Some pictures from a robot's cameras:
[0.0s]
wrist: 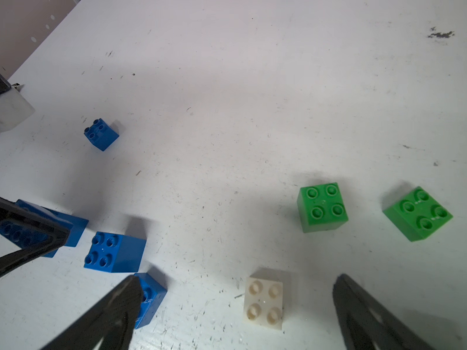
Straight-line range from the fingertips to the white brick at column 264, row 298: 3.3 inches.
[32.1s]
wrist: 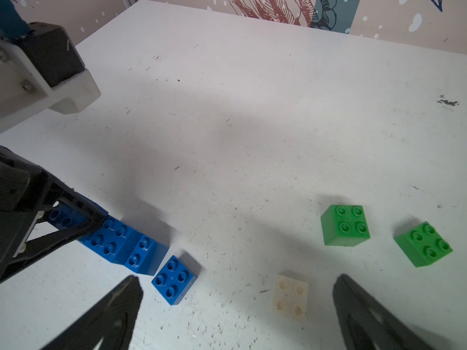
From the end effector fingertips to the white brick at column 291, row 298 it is 4.7 inches.
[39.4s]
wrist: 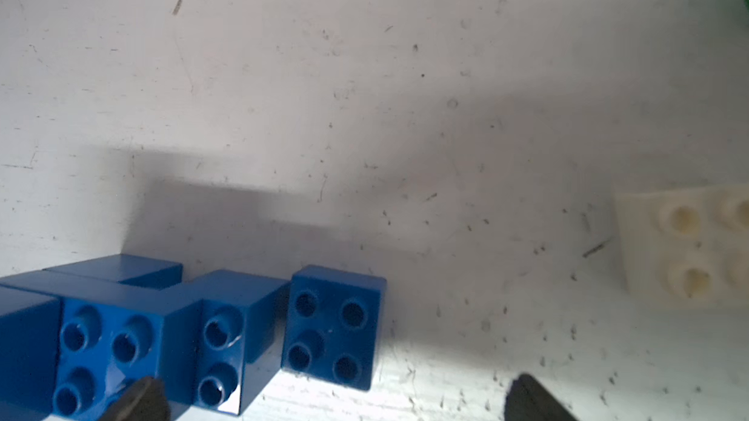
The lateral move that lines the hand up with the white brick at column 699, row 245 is 4.0 inches to the right.
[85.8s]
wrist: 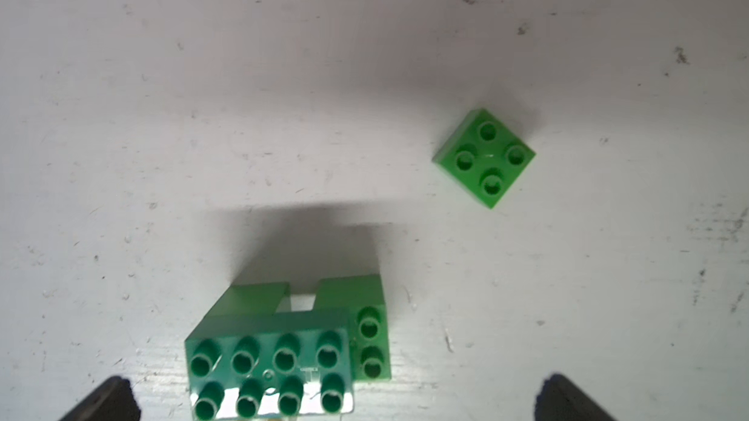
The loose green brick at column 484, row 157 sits 5.0 inches from the gripper's fingertips.
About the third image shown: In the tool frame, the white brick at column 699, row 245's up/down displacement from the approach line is 0.7 inches up.
